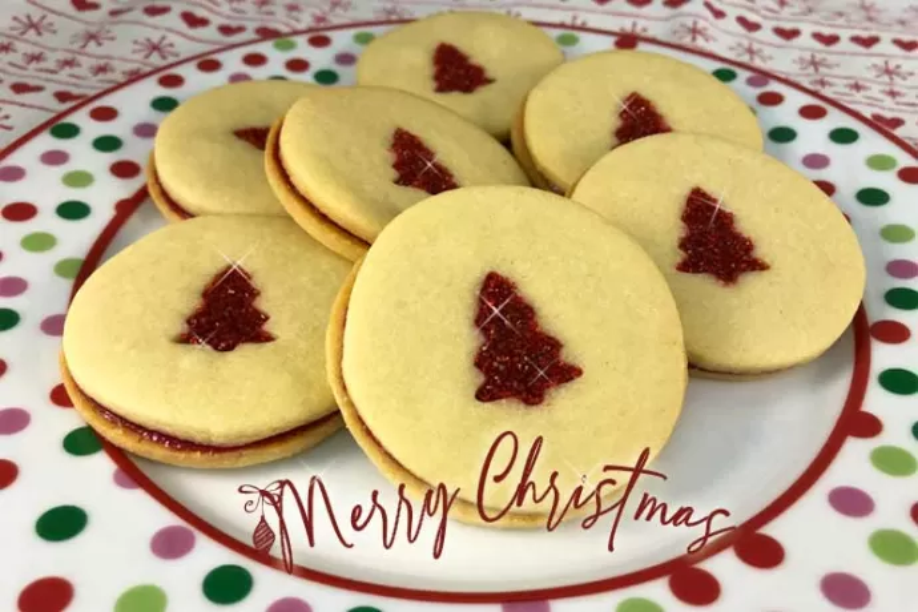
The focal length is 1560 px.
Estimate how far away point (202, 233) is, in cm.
30.6
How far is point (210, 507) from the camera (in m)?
0.279
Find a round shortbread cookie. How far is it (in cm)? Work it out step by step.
Pixel: (504, 346)
Edges: (329, 341), (683, 351)
Size in pixels = sqrt((683 - 329)**2 + (351 - 341)**2) = 354 px
True size ~ 6.2 cm
Distance from the camera = focal length * true size / size in pixels = 1560 * 6.2 / 354 = 27.3 cm
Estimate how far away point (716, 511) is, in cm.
28.0
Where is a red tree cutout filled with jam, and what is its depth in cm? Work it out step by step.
Pixel: (515, 347)
Edges: (487, 276), (539, 403)
Size in pixels = sqrt((539 - 487)**2 + (403 - 276)**2) = 137 px
True size ~ 2.4 cm
Distance from the camera = focal length * true size / size in pixels = 1560 * 2.4 / 137 = 27.3 cm
